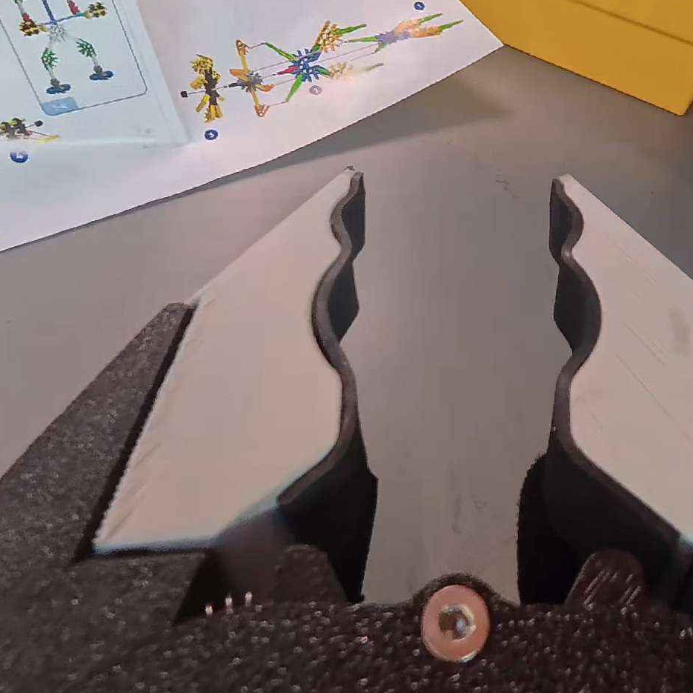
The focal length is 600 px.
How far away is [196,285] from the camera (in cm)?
26.7

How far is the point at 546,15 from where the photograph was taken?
35.2 cm

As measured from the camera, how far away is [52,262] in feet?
0.905

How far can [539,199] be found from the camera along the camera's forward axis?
0.297 metres

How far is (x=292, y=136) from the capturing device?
0.318 meters

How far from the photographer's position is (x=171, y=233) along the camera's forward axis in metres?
0.286

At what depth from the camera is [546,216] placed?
11.38 inches
